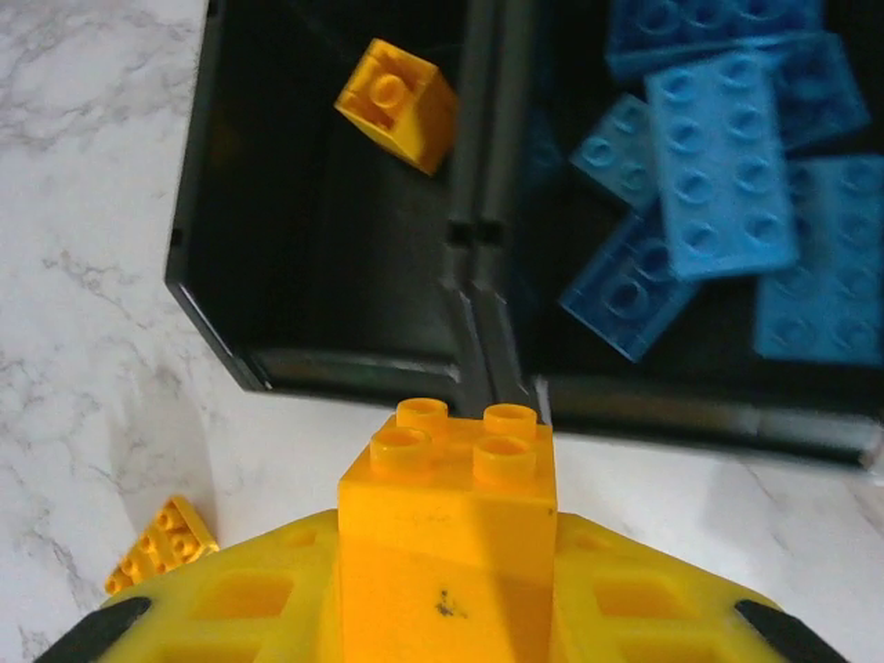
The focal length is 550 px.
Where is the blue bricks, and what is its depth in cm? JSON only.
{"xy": [725, 166], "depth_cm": 15.7}
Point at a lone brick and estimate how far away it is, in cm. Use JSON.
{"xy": [397, 104], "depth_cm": 20.9}
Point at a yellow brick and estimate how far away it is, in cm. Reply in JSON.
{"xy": [449, 511], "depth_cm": 7.0}
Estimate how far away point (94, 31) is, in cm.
36.6
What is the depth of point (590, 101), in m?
0.215
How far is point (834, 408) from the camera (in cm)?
14.3
